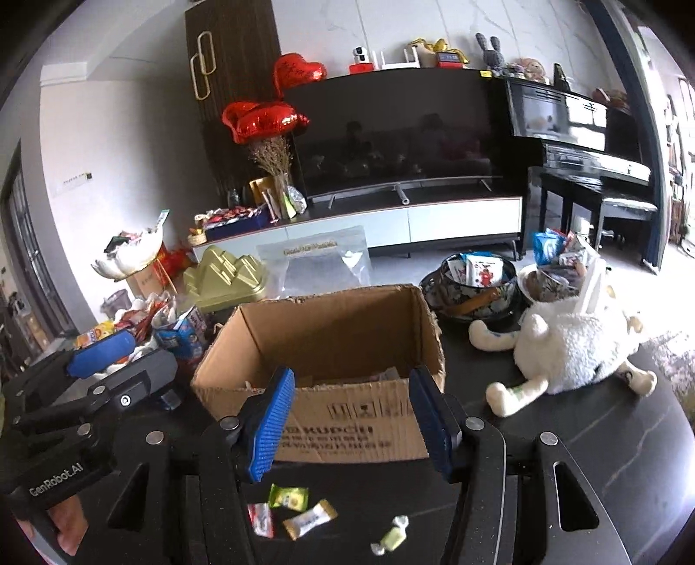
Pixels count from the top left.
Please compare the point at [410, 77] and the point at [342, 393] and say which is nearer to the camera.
point at [342, 393]
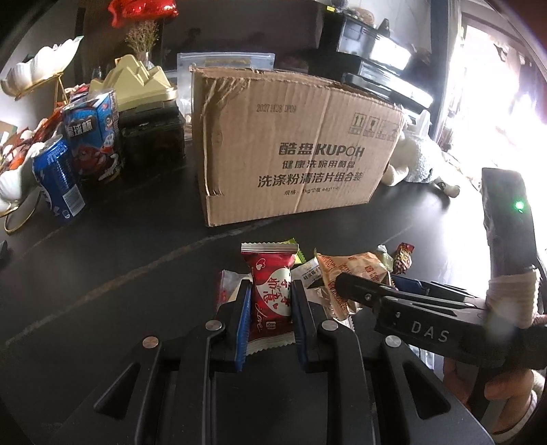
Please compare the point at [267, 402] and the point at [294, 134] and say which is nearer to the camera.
point at [267, 402]
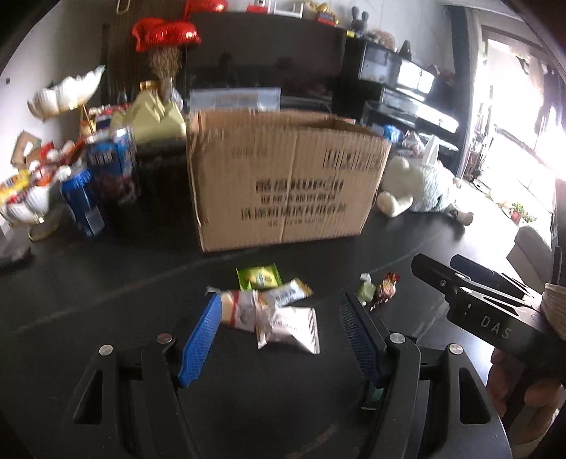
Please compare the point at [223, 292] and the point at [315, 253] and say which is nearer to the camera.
point at [223, 292]
